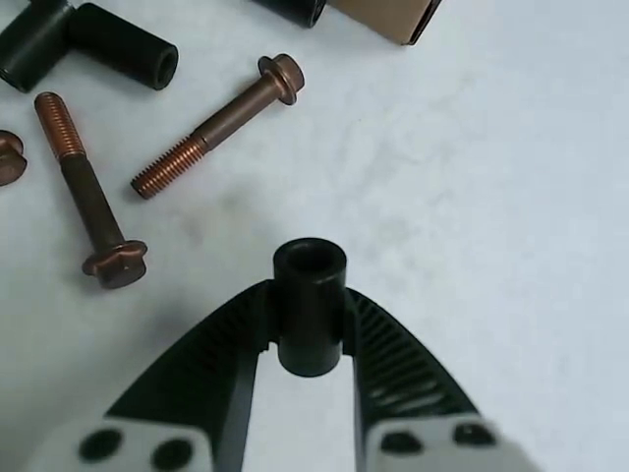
Operator: Find the distance between pixel 471,242 and the camera. No need to be exact. Tell me briefly.
Robot: Seen from the camera, pixel 471,242 lies at a depth of 18 centimeters.
Operator: If I'm looking through this camera, how far away is pixel 442,141? No need to be exact. Tell me briefly.
Robot: The estimated depth of pixel 442,141 from the camera is 19 centimeters.
Operator: Pixel 230,118 closer than 30 centimeters to the lens? Yes or no?
Robot: yes
Operator: i need the depth for pixel 382,317
No need to be exact. Tell me briefly.
Robot: Pixel 382,317 sits 12 centimeters from the camera.
Operator: How far away does pixel 383,424 sit from the point where this was shot? No need to be exact. Tell me briefly.
Robot: Pixel 383,424 has a depth from the camera of 8 centimeters.
Operator: distance from pixel 382,317 to pixel 230,118? No need to be exact. Tell me briefly.
Robot: Pixel 230,118 lies at a distance from pixel 382,317 of about 10 centimeters.
